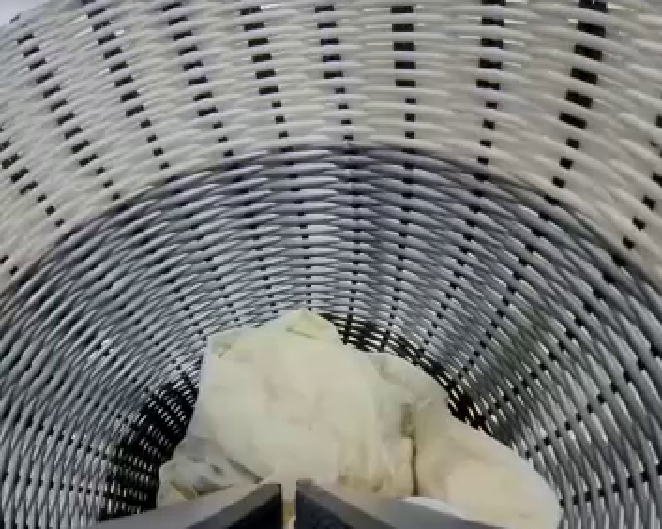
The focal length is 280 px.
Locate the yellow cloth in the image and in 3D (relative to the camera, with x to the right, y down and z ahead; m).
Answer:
(310, 404), at (-0.012, 0.087, 0.163)

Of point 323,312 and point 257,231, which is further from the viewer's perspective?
point 323,312

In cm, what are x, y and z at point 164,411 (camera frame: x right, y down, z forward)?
(-15.0, 12.6, 20.4)

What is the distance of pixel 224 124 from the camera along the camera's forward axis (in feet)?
0.54

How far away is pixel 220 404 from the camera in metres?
0.16

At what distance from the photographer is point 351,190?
0.20 metres

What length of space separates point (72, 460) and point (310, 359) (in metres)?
0.20

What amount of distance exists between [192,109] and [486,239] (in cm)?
18.0

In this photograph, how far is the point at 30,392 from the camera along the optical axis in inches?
4.26

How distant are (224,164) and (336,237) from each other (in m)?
0.09

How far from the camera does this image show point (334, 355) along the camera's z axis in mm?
187

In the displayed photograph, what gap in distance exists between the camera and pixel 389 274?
8.50 inches

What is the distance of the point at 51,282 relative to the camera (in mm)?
129

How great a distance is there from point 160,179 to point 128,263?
6.0 cm

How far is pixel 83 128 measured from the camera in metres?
0.13

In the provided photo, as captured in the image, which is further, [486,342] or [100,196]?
[486,342]

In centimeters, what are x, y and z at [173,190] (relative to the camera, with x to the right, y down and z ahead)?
(-9.8, -5.2, 17.1)
